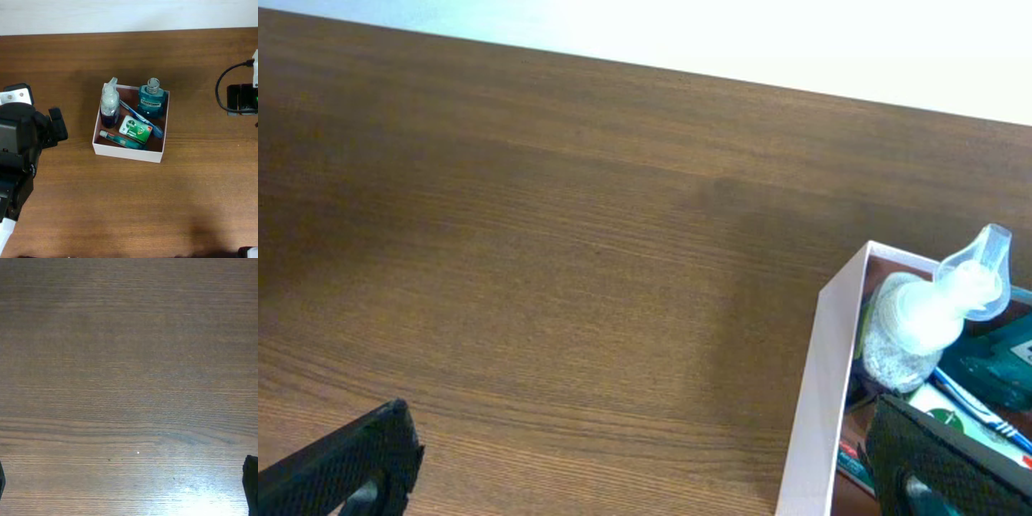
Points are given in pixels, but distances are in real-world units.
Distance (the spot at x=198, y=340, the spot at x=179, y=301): 2.3 in
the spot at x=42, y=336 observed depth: 11.6 in
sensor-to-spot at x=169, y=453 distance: 11.9 in
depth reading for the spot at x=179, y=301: 12.2 in
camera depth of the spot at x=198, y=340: 12.2 in
